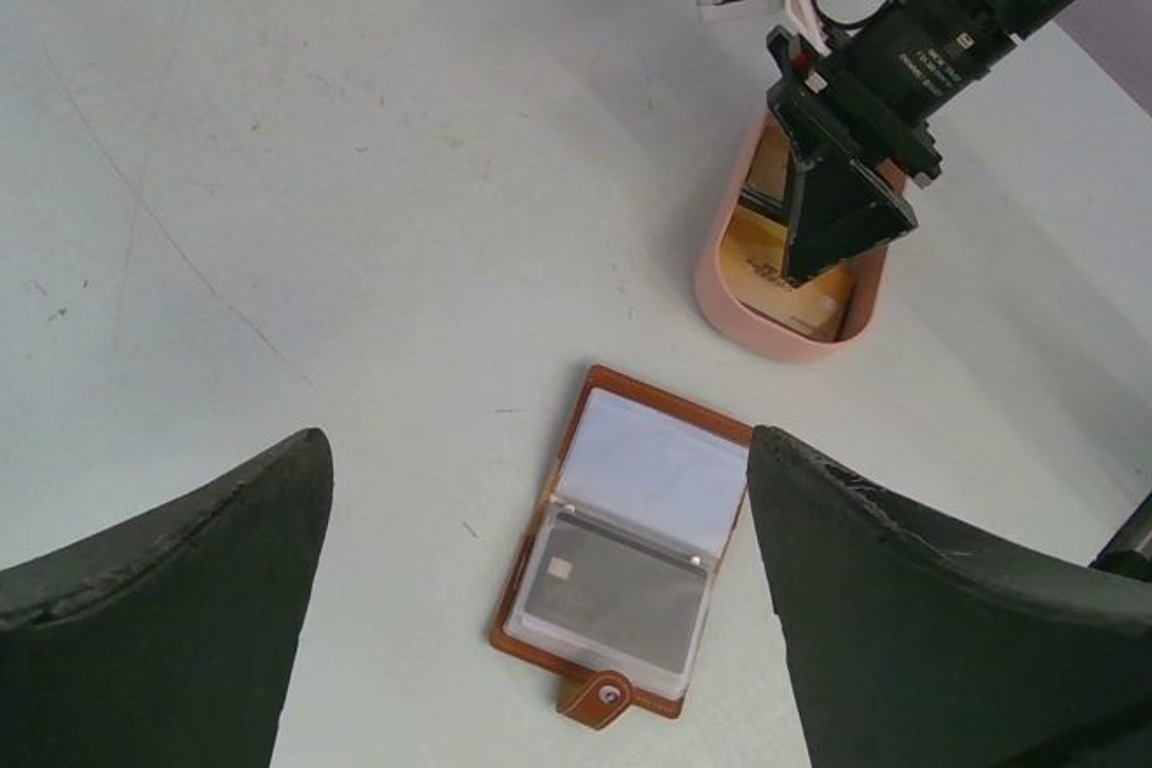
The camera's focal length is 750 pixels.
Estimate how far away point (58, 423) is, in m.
0.37
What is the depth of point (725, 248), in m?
0.46
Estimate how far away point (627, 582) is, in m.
0.38
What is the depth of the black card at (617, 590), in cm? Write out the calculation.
Physical span: about 8.5 cm
Edge pixels: (541, 560), (695, 621)
Span in the image = sqrt((695 - 541)^2 + (621 - 560)^2) = 166 px
Distance = focal length * physical span / span in the image = 750 * 8.5 / 166 = 38.4 cm
